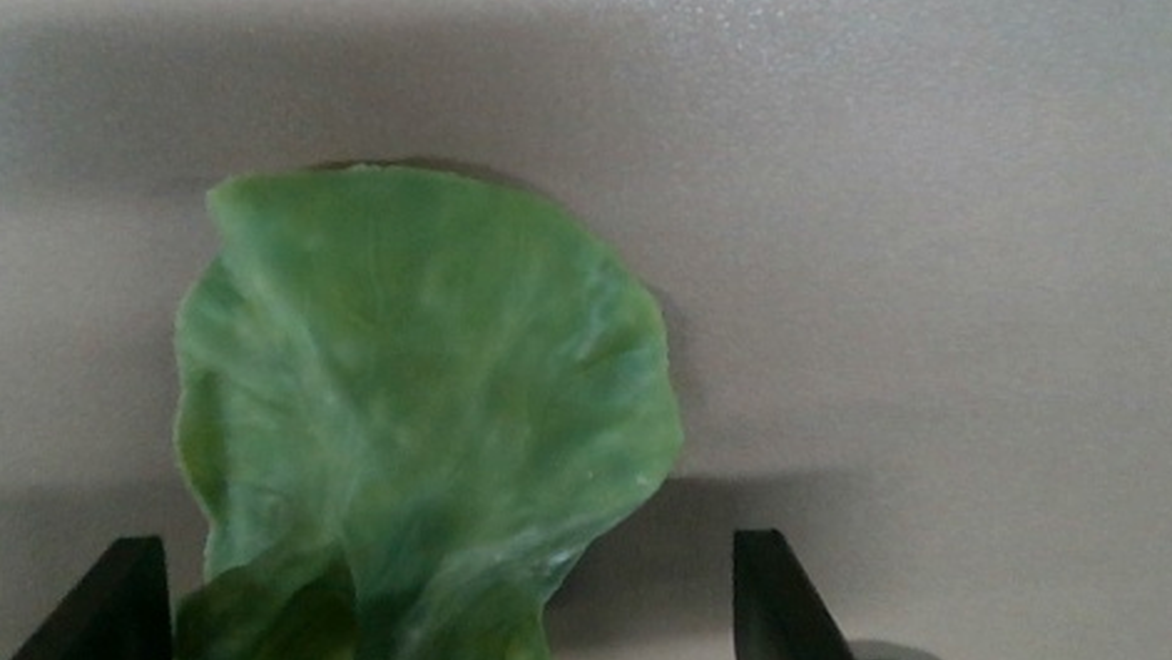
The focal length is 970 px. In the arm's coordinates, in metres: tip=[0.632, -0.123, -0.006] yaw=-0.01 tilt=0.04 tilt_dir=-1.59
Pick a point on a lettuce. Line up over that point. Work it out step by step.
Lettuce: at (429, 402)
Spot straight below the gripper: (452, 546)
Offset right in the image ~ -0.001 m
Offset up in the image ~ 0.032 m
Image right, in the arm's axes = (cos(yaw), sin(yaw)) = (cos(-0.01), sin(-0.01)) = (1.000, -0.010)
Image up, in the arm's axes = (-sin(yaw), cos(yaw)) = (0.010, 1.000)
Move = offset right * image right + offset up * image up = -0.001 * (1.000, -0.010) + 0.032 * (0.010, 1.000) = (-0.001, 0.032) m
Target = tip + move = (0.632, -0.123) + (-0.001, 0.032) = (0.631, -0.091) m
Length of the move = sqrt((-0.001)**2 + 0.032**2) = 0.032 m
Lined up before moving (within 0.02 m)? 0.032 >= 0.02, so no
